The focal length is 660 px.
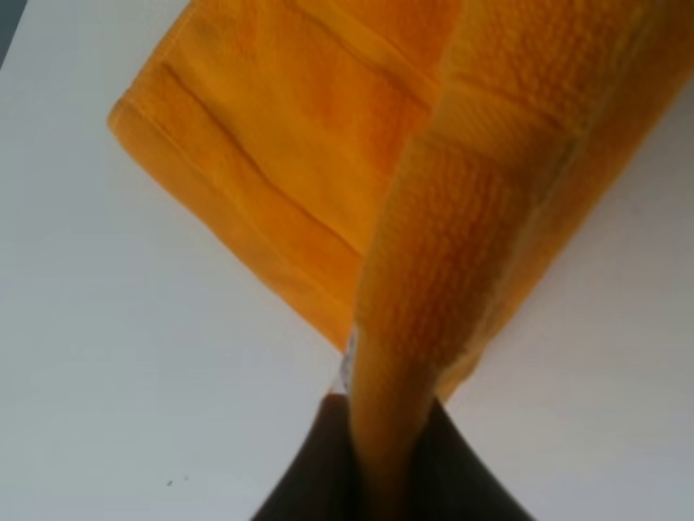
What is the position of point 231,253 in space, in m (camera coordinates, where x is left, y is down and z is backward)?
(0.044, -0.002, -0.256)

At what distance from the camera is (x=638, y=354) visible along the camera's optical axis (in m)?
0.20

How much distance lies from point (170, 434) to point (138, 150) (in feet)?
0.38

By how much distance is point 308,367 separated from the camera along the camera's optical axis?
241mm

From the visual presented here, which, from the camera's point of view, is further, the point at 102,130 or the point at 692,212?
the point at 102,130

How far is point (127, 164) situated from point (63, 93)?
0.05 m

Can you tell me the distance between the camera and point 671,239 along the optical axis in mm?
195

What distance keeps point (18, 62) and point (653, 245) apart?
0.900 ft

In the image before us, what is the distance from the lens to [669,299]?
0.19m

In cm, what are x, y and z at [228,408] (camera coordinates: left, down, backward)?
(4.5, 5.8, -25.4)

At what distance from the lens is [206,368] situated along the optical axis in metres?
0.26

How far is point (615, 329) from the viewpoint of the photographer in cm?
20.0

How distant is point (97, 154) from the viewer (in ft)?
0.93

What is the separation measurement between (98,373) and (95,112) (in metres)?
0.11

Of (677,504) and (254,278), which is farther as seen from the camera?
(254,278)

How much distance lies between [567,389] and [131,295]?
17.4cm

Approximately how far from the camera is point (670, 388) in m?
0.19

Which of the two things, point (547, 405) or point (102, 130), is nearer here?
point (547, 405)

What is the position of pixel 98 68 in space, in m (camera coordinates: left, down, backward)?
(0.106, -0.081, -0.284)

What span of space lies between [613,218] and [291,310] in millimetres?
115

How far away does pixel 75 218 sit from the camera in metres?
0.29
